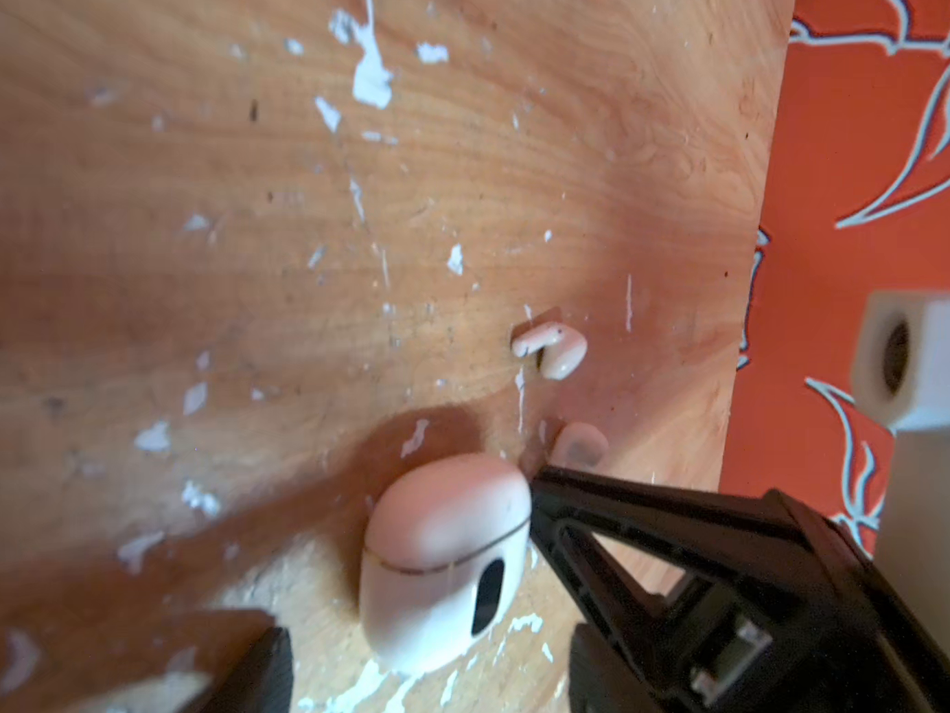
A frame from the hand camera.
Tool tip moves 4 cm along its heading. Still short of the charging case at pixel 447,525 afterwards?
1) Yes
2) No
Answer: 2) No
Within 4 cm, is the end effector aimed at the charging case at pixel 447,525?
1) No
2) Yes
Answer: 2) Yes
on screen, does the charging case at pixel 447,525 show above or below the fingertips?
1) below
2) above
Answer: 2) above
